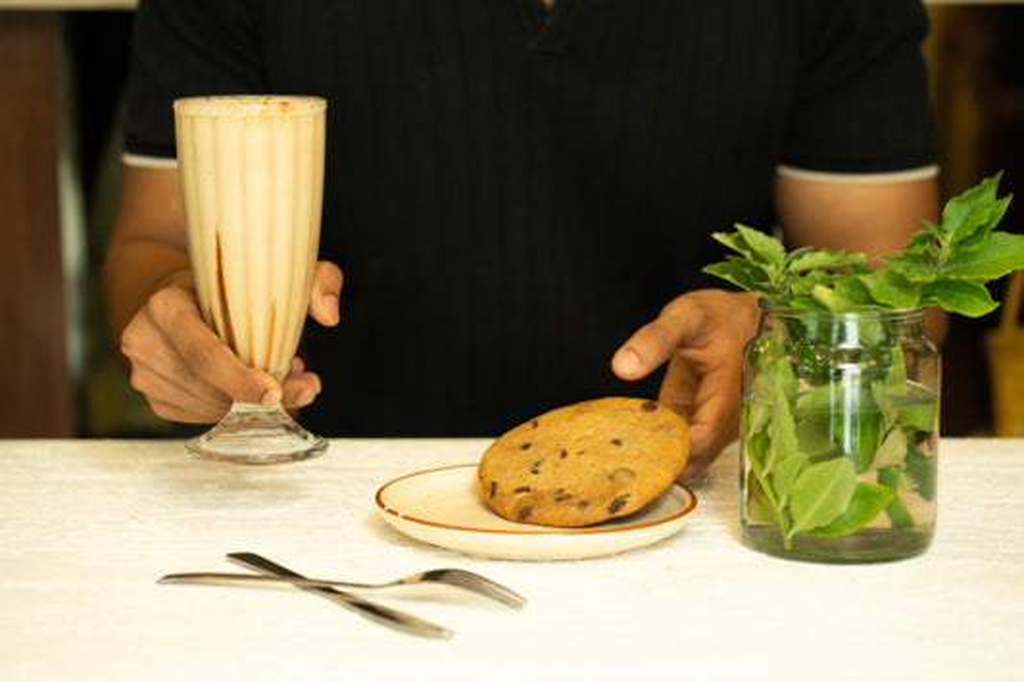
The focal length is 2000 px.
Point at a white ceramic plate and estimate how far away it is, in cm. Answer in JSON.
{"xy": [504, 538], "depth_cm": 97.7}
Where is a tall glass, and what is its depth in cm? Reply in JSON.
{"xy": [252, 248], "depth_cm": 109.8}
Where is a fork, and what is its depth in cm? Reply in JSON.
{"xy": [314, 583], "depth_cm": 95.8}
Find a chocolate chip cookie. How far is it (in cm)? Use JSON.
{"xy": [585, 462], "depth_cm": 102.1}
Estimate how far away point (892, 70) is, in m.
1.509
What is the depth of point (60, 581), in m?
0.977
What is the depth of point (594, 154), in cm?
149.6
